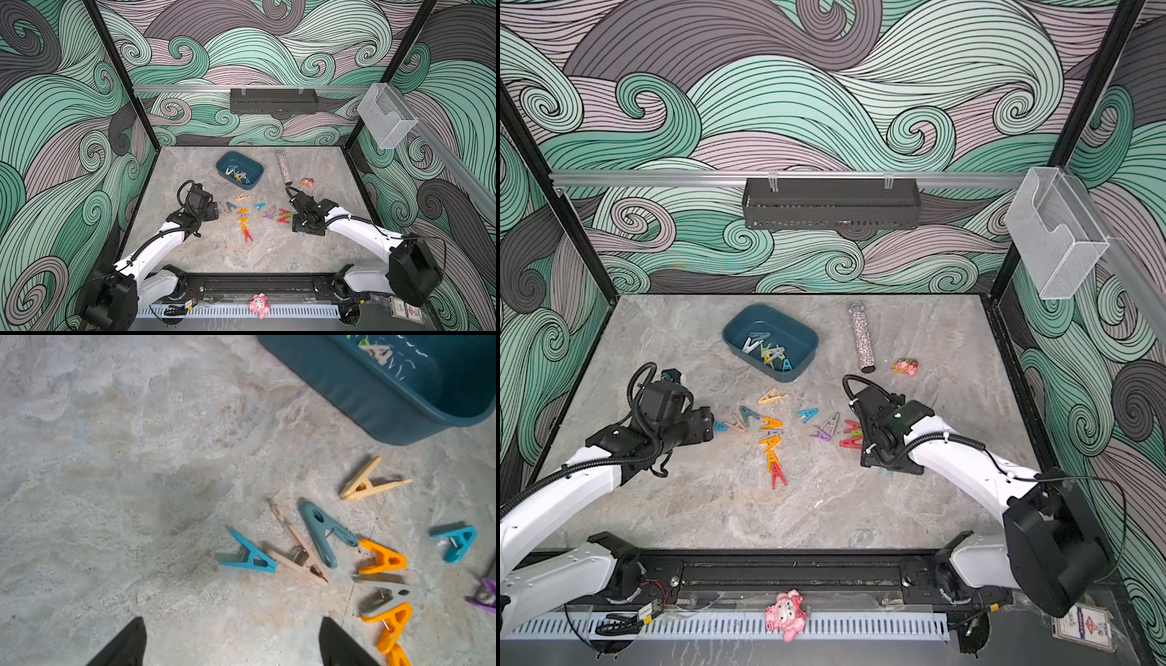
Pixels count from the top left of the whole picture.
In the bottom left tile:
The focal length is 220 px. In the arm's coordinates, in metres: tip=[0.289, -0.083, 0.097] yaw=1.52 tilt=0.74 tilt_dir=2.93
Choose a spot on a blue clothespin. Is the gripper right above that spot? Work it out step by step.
Blue clothespin: pixel (249, 559)
Where the gripper would land: (217, 592)
Offset right in the image: about 0.025 m
Offset up in the image: about 0.025 m
Image right, in the arm's axes = (cos(yaw), sin(yaw)) = (cos(1.52), sin(1.52)) = (0.051, 0.999)
Image up, in the arm's axes = (-sin(yaw), cos(yaw)) = (-0.999, 0.051)
Move = offset right * image right + offset up * image up = 0.025 * (0.051, 0.999) + 0.025 * (-0.999, 0.051) = (-0.024, 0.026) m
New position = tip + move = (0.289, -0.083) + (-0.024, 0.026) = (0.265, -0.057) m
Length of the move = sqrt((-0.024)^2 + 0.026^2) = 0.035 m
Lined up (within 0.02 m)? 0.035 >= 0.02, so no
